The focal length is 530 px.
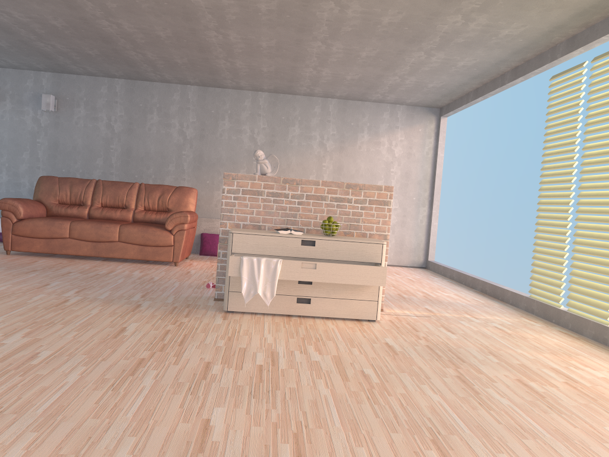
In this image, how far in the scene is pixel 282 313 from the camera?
3928 millimetres

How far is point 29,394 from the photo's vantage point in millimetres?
2118

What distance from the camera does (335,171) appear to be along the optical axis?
8.02 m

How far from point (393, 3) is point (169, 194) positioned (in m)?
3.91

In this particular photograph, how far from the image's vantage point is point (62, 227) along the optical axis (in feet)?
20.0

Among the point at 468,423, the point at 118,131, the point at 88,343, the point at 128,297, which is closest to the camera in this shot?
the point at 468,423

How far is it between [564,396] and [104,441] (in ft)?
7.01

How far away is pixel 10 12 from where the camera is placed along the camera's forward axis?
16.7ft

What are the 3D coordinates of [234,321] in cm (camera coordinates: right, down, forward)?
(-49, 65, 366)

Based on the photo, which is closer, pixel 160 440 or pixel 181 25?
pixel 160 440

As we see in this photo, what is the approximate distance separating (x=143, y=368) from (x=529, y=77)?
4.78 m

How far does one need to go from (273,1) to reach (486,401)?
3.41m

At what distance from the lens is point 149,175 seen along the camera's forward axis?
25.7ft

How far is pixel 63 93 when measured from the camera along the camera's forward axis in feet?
25.3

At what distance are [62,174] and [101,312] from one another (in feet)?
16.0

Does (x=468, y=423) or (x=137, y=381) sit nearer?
(x=468, y=423)

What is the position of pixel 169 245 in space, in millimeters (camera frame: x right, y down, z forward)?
(-1585, 199, 6180)

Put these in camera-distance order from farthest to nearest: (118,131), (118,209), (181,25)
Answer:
(118,131)
(118,209)
(181,25)

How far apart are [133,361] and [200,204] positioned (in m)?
5.42

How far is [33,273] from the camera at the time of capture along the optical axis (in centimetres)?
498

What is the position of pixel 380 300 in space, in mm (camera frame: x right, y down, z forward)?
(577, 541, 3984)

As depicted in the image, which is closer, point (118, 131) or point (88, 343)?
point (88, 343)

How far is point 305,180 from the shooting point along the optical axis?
434cm
